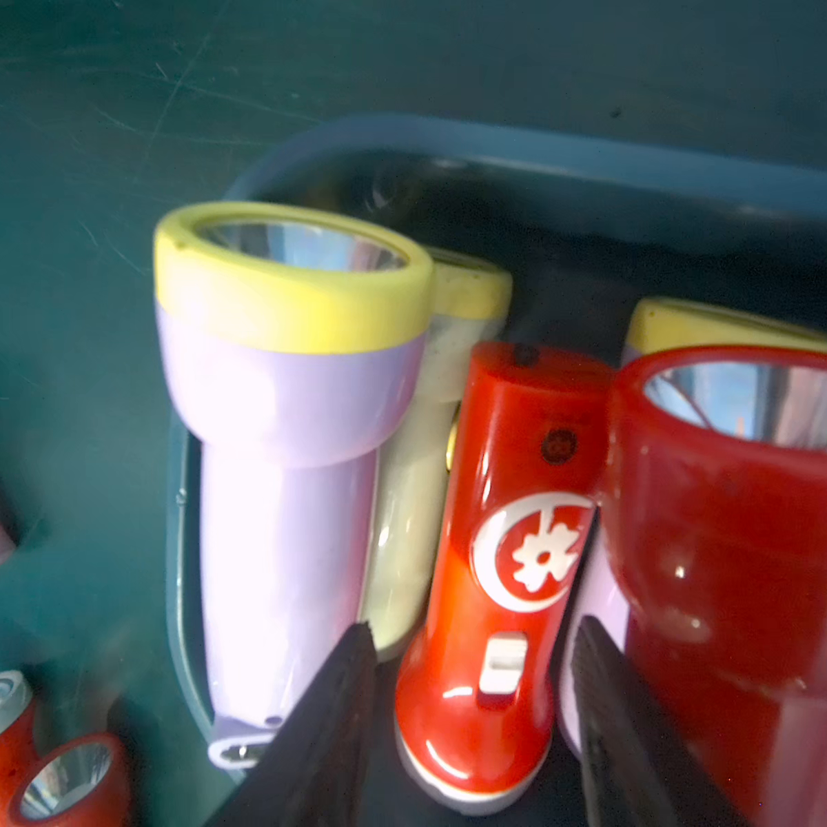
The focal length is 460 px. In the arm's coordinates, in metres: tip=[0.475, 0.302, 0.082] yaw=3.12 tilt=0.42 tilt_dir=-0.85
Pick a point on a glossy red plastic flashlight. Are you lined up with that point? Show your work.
Glossy red plastic flashlight: pixel (477, 704)
Going straight down, the gripper lands at: (495, 629)
Gap right in the image ≈ -0.004 m
Gap up in the image ≈ -0.019 m
Image right, in the arm's axes = (cos(yaw), sin(yaw)) = (cos(3.12), sin(3.12)) = (-1.000, 0.022)
Image up, in the arm's axes = (-sin(yaw), cos(yaw)) = (-0.022, -1.000)
Move = gap right * image right + gap up * image up = -0.004 * (-1.000, 0.022) + (-0.019) * (-0.022, -1.000) = (0.004, 0.019) m
New position = tip + move = (0.475, 0.302) + (0.004, 0.019) = (0.479, 0.321) m
Length of the move = sqrt(0.004^2 + 0.019^2) = 0.019 m
Lined up (within 0.02 m)? 0.019 < 0.02, so yes
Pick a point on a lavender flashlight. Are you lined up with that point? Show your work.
Lavender flashlight: pixel (293, 294)
Going straight down, the gripper lands at: (495, 629)
Gap right in the image ≈ -0.025 m
Gap up in the image ≈ 0.068 m
Image right, in the arm's axes = (cos(yaw), sin(yaw)) = (cos(3.12), sin(3.12)) = (-1.000, 0.022)
Image up, in the arm's axes = (-sin(yaw), cos(yaw)) = (-0.022, -1.000)
Move = gap right * image right + gap up * image up = -0.025 * (-1.000, 0.022) + 0.068 * (-0.022, -1.000) = (0.024, -0.069) m
New position = tip + move = (0.475, 0.302) + (0.024, -0.069) = (0.499, 0.233) m
Length of the move = sqrt(0.024^2 + (-0.069)^2) = 0.073 m
Lined up (within 0.02 m)? 0.073 >= 0.02, so no
